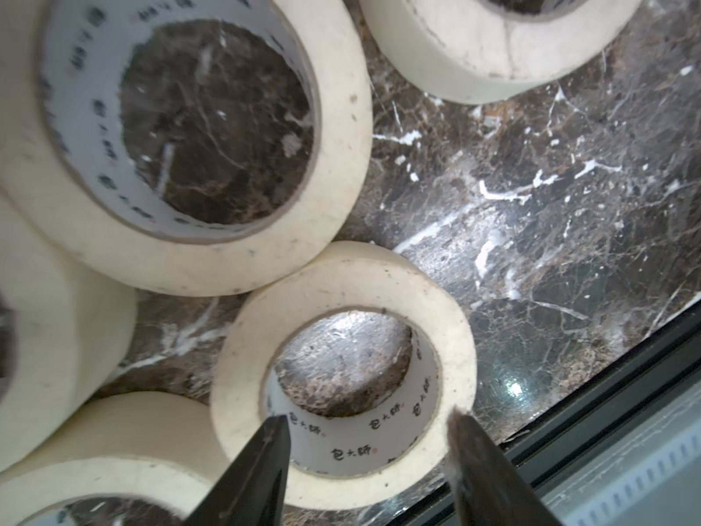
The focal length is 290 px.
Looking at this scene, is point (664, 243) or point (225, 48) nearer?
point (225, 48)

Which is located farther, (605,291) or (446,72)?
(605,291)

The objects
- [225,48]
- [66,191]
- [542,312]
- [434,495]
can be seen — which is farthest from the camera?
[434,495]

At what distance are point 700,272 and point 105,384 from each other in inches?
14.26

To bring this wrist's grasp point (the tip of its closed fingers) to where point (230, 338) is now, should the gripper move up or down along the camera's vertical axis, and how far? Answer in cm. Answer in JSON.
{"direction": "up", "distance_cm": 2.3}

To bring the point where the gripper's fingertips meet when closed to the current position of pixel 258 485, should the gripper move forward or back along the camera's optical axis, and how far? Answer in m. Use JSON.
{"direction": "back", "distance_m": 0.023}

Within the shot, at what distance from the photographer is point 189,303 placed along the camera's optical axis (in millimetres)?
145

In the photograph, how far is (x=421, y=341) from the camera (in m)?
0.142

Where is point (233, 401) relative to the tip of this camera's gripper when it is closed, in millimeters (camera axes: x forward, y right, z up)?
(25, -52, -1)

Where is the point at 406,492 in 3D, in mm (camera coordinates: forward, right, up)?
(196, 38, -144)

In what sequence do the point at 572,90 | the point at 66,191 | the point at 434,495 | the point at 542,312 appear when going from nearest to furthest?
the point at 66,191 → the point at 572,90 → the point at 542,312 → the point at 434,495

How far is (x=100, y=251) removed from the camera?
0.101 m

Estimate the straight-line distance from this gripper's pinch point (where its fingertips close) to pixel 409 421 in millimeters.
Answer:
66

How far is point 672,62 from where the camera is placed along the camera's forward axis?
0.149 meters

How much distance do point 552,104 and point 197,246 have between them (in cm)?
17.7

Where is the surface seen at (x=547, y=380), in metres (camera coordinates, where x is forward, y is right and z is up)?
(0.189, 0.132, -0.073)

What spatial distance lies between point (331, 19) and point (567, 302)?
19.0 centimetres

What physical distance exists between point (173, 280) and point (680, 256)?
0.950ft

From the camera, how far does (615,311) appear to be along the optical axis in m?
0.184

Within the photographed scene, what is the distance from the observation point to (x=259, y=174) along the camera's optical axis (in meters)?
0.136

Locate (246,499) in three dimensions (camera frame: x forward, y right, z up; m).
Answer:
(0.066, -0.022, -0.048)

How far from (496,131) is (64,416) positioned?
8.47 inches

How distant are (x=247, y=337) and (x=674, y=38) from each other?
10.05 inches

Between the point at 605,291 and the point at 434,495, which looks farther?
the point at 434,495

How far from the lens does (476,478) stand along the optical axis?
0.072 m

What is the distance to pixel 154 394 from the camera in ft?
0.496

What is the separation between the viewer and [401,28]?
0.347 ft
